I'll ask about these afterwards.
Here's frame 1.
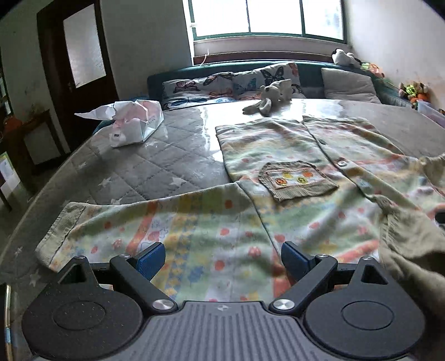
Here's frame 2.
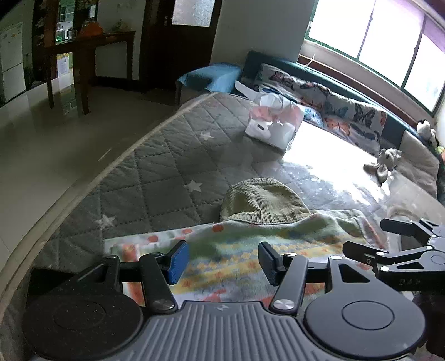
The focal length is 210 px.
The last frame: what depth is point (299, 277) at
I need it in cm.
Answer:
Approx. 7.7 cm.
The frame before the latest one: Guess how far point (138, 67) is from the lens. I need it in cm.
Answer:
Approx. 153.0 cm.
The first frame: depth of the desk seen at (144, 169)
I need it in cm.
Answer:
Approx. 29.5 cm.
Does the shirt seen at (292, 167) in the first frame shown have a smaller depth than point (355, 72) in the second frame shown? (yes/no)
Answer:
Yes.
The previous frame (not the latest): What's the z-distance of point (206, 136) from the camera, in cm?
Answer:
Approx. 36.3 cm.
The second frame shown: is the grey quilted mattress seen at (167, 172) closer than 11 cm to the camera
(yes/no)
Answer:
No.
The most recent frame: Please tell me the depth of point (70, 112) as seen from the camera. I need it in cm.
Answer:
Approx. 164.1 cm.
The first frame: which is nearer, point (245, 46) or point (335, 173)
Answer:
Point (335, 173).
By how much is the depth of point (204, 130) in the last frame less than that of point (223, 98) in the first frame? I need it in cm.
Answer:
112.9 cm.
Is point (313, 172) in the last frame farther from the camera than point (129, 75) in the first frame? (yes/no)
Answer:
No.
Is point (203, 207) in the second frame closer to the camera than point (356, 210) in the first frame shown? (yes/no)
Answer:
No.
